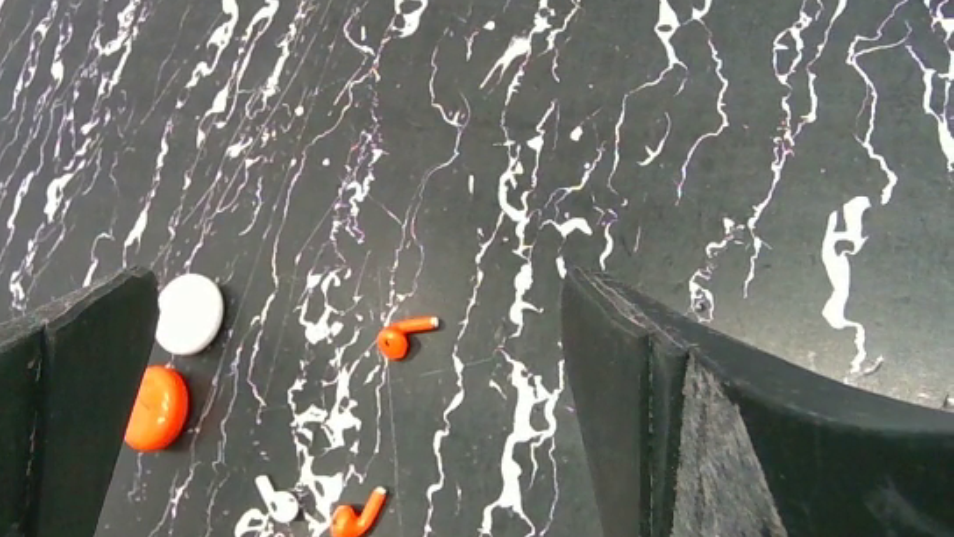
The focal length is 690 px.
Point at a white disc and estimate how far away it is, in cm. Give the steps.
Location: (192, 306)
Opposite edges: (187, 353), (194, 275)
Size in the image = sqrt((194 - 187)**2 + (353 - 275)**2) = 78 px
Actual size ~ 4.8 cm
Depth = focal length * actual size / size in the image = 690 * 4.8 / 78 = 42.5 cm
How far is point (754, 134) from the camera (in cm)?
29.6
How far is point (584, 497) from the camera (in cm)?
28.4
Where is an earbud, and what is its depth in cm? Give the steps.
Location: (395, 336)
Opposite edges: (382, 353), (421, 318)
Size in the image = sqrt((421 - 382)**2 + (353 - 318)**2) = 52 px
Actual size ~ 2.6 cm
Depth = focal length * actual size / size in the image = 690 * 2.6 / 52 = 34.5 cm
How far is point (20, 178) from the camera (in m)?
0.61
